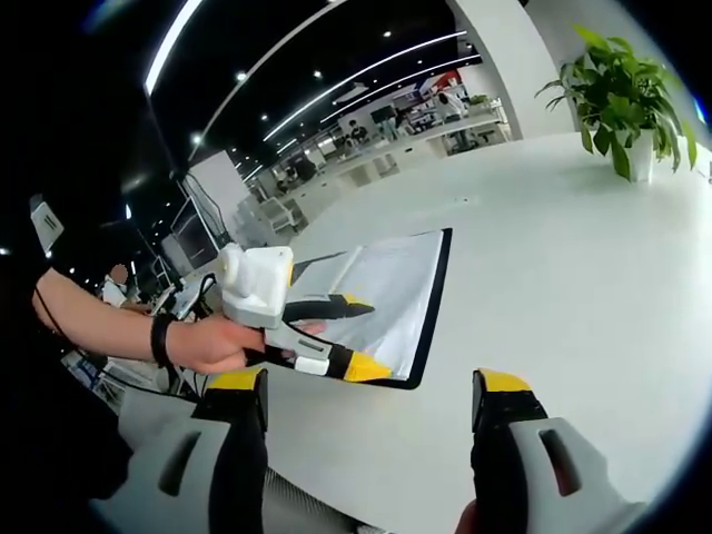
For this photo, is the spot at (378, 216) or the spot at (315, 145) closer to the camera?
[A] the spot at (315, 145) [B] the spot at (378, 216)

[B] the spot at (378, 216)

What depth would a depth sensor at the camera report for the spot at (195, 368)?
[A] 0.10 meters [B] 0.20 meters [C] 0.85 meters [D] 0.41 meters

[B] 0.20 meters

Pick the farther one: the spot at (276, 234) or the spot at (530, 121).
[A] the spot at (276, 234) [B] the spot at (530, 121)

[A] the spot at (276, 234)

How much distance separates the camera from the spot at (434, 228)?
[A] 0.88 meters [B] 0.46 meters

[B] 0.46 meters

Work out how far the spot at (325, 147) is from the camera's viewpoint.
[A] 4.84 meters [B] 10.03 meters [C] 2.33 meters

[A] 4.84 meters

